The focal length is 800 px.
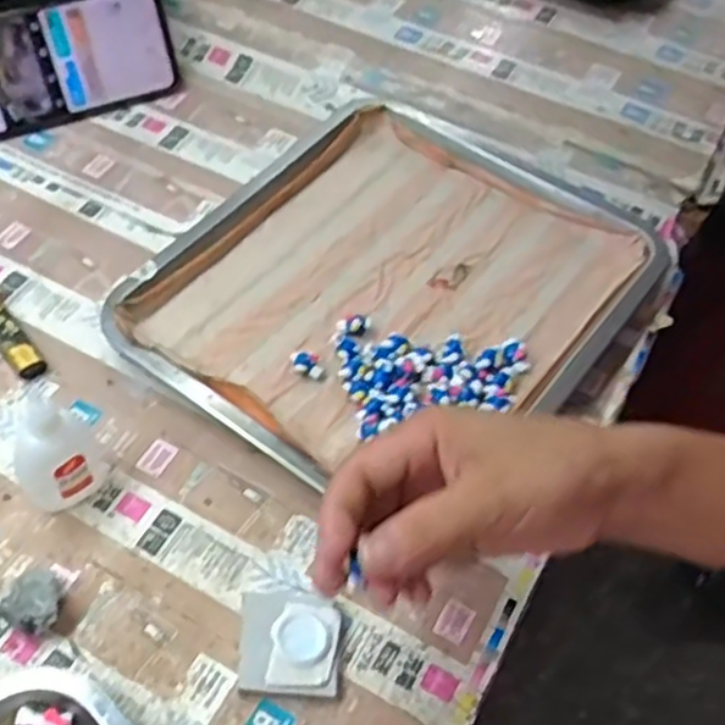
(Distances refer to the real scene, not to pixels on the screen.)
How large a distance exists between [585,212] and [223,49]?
316 mm

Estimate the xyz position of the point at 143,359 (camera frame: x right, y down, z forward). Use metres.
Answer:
(-0.131, -0.001, 0.468)

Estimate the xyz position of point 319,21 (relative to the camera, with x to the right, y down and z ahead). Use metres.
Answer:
(-0.038, -0.269, 0.686)

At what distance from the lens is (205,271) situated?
21.22 inches

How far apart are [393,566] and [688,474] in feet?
0.433

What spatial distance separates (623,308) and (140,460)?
32.7cm

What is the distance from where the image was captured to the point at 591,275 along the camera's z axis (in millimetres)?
568

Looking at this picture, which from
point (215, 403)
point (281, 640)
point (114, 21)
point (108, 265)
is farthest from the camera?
point (114, 21)

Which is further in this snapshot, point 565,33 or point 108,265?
point 565,33

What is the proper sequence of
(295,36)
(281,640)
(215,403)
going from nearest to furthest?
1. (281,640)
2. (215,403)
3. (295,36)

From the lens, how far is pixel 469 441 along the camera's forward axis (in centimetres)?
33.7

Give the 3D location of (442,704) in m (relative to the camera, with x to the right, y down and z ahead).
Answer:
(0.040, 0.170, 0.383)

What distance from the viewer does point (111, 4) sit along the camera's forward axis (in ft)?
1.996

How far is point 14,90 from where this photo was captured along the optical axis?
1.942 feet

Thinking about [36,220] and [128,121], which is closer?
[36,220]

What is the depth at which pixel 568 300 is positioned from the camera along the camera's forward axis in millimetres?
555

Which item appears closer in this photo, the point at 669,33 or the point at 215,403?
the point at 215,403

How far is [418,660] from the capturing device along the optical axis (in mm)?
395

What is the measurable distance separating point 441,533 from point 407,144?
0.392 metres

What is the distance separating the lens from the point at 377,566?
314 millimetres

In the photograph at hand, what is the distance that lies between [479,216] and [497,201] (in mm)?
19

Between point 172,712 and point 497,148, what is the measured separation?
453 mm

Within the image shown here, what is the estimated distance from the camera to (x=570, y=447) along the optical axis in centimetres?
33.3
